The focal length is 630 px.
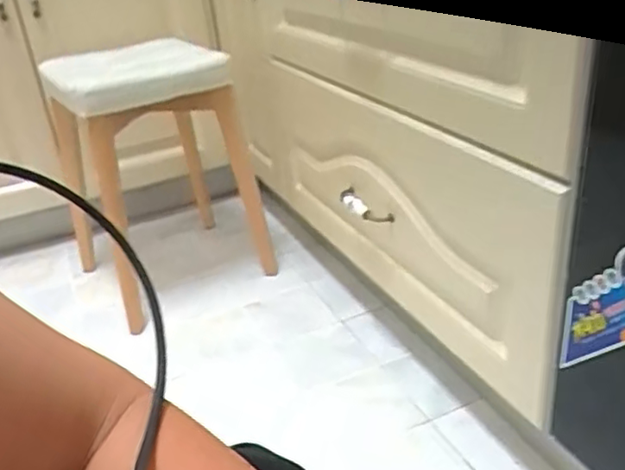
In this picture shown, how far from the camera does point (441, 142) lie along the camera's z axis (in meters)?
0.82

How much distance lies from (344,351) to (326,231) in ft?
0.80

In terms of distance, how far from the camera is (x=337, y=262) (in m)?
1.47

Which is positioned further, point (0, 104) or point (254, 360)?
point (0, 104)

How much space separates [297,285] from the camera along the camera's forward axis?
1374 mm

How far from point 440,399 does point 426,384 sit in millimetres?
48

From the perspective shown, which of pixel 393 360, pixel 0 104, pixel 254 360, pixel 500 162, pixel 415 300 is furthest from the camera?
pixel 0 104

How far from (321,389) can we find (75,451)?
3.003 ft

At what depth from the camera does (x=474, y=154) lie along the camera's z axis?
747 millimetres

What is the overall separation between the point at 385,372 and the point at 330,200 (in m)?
0.34

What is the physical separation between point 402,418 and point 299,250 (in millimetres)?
615

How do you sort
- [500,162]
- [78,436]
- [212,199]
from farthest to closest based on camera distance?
[212,199], [500,162], [78,436]

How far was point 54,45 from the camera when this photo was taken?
1352 mm

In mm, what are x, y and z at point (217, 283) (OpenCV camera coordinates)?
(-220, 114, 1473)

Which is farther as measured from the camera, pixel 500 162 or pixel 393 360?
pixel 393 360

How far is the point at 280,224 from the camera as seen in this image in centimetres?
167.0

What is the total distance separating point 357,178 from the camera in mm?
1061

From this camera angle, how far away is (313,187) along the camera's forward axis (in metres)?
1.28

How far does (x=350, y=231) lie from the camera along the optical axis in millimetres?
1147

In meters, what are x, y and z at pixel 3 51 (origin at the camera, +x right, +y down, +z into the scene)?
(-0.677, -0.403, 1.387)

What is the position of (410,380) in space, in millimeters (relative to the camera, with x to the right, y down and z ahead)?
(165, 245, 1064)

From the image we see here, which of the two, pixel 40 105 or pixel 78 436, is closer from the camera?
pixel 78 436

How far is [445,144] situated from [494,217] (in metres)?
0.11
